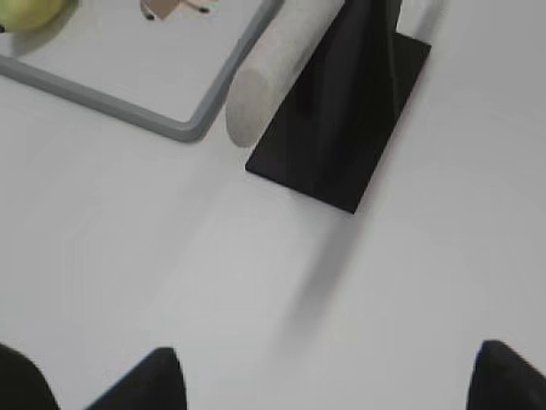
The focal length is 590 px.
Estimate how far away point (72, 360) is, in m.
0.328
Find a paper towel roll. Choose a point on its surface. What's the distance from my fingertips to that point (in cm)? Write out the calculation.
Where the fingertips would meet: at (331, 393), depth ~ 12.1 cm
Paper towel roll: at (280, 67), depth ~ 23.8 cm
Ahead = object depth - fingertip depth = 23.8 - 12.1 = 11.7 cm
Right of the fingertips ~ -2.1 cm
Down from the fingertips ~ -10.6 cm
Total distance = sqrt(ahead**2 + right**2 + down**2) = sqrt(11.7**2 + (-2.1)**2 + (-10.6)**2) = 15.9 cm
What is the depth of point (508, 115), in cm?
42.4
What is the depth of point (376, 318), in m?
0.353
